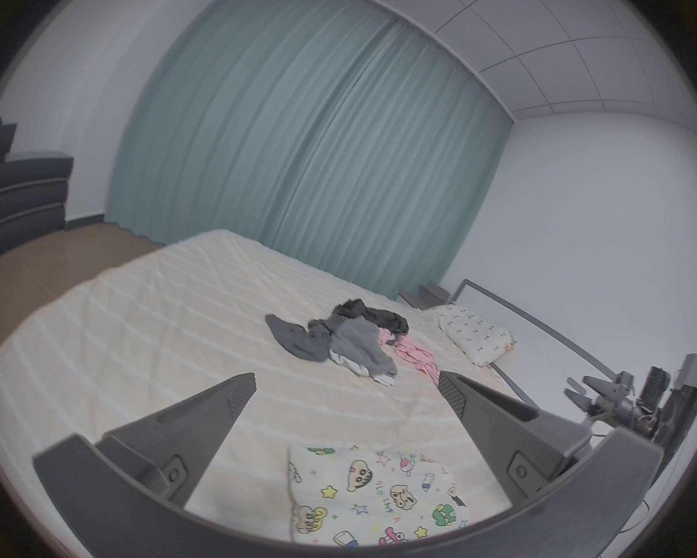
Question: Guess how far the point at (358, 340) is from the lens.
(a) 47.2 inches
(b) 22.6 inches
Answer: (b)

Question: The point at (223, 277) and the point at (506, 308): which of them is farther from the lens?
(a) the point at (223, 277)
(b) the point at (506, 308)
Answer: (b)

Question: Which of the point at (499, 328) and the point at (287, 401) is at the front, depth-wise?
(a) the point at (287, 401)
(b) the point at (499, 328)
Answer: (a)

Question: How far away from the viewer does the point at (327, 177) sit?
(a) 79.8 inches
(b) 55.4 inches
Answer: (b)

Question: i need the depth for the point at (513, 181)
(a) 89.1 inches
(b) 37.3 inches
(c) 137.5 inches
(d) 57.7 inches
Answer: (d)

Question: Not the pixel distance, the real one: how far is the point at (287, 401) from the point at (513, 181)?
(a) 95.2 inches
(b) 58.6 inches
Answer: (a)

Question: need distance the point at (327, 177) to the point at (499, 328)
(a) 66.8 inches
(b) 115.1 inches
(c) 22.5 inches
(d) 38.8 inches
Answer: (a)

